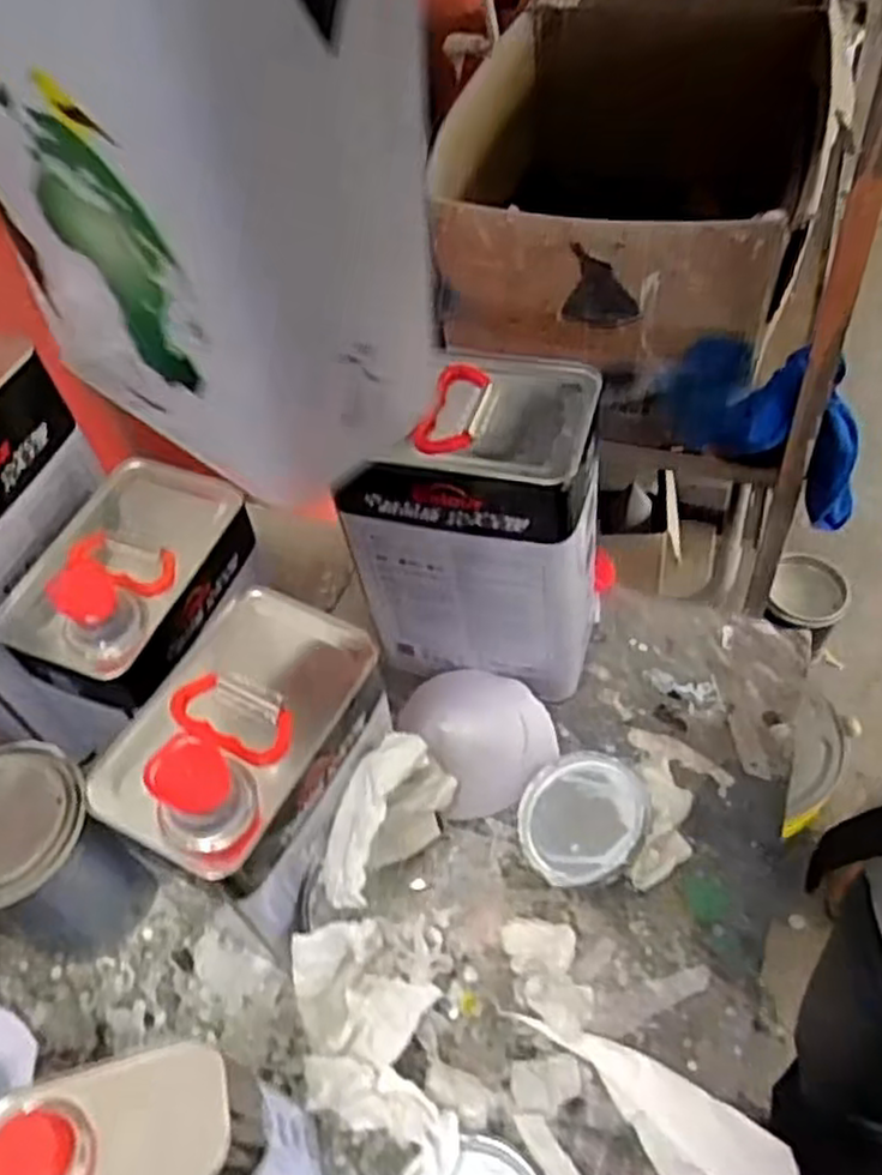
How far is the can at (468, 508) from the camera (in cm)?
64.2
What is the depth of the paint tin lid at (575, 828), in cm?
62.7
